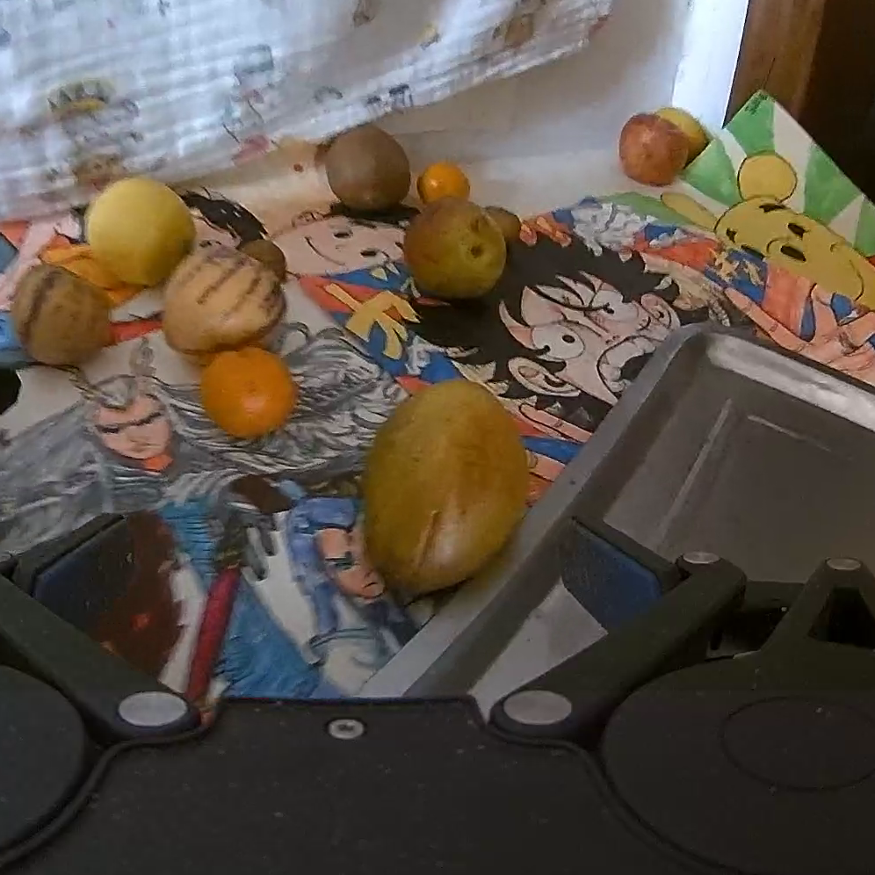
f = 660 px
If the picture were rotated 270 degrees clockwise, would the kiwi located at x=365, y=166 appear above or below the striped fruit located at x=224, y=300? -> above
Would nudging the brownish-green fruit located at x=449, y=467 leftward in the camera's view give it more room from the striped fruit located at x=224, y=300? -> no
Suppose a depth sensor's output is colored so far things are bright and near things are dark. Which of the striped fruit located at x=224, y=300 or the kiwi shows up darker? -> the striped fruit
